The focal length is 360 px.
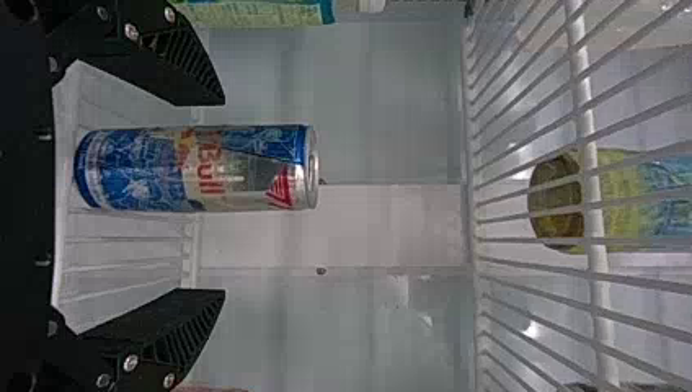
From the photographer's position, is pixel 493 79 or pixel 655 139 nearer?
pixel 493 79

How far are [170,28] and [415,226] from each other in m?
0.273

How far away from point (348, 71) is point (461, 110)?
12.5 cm

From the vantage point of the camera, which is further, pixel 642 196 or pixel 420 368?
pixel 420 368

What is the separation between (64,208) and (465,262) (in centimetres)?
31.5

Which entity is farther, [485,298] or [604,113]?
[604,113]

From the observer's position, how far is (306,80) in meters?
0.376

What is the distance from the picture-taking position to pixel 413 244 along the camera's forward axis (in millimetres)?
350

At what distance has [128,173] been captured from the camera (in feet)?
0.634

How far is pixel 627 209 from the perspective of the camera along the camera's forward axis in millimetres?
182

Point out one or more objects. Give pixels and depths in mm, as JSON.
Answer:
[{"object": "can", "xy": [196, 169], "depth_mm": 192}]

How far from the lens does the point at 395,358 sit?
341mm

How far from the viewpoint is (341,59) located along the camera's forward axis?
14.85 inches

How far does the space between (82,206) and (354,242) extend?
0.220 m

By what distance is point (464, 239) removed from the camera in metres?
0.348

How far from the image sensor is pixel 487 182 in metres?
0.315

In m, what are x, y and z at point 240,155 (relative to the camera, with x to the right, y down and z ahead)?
(-0.061, -0.021, 0.194)

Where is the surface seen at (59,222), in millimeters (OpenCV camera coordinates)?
(-153, 15, 184)
